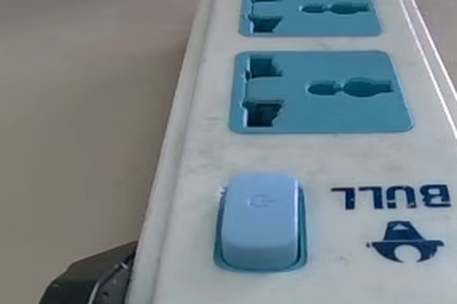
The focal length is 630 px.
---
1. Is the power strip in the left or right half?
right
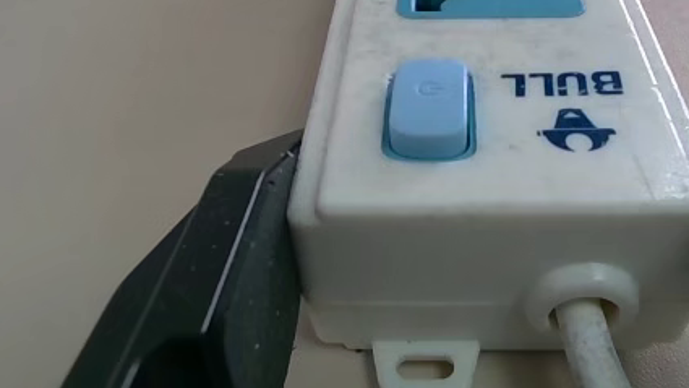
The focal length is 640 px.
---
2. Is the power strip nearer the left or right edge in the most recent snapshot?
right
